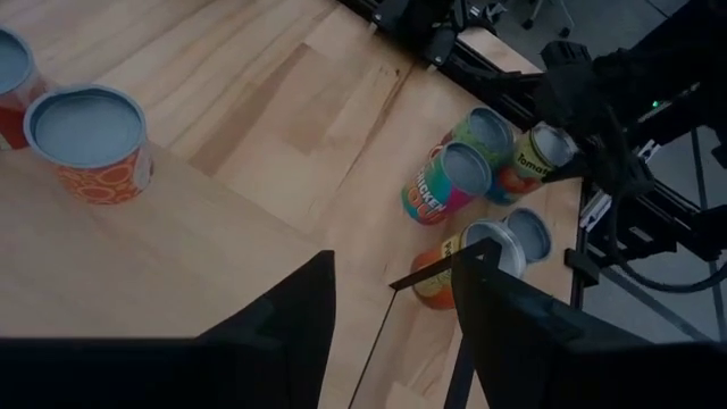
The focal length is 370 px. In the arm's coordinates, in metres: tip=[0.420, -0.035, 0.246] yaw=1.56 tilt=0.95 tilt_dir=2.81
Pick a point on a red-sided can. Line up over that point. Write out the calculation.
Red-sided can: at (24, 85)
Going straight down, the gripper lands at: (258, 368)
Gap right in the picture ≈ -0.189 m
Gap up in the picture ≈ 0.149 m
Picture right, in the arm's axes = (cos(yaw), sin(yaw)) = (cos(1.56), sin(1.56)) = (0.011, 1.000)
Picture up, in the arm's axes = (-sin(yaw), cos(yaw)) = (-1.000, 0.011)
Move = gap right × picture right + gap up × picture up = -0.189 × (0.011, 1.000) + 0.149 × (-1.000, 0.011) = (-0.151, -0.187) m
Goal = tip + move = (0.420, -0.035) + (-0.151, -0.187) = (0.269, -0.222) m
Distance to move = √((-0.151)² + (-0.187)²) = 0.240 m
Lined up before moving (within 0.02 m)? 0.240 ≥ 0.02, so no
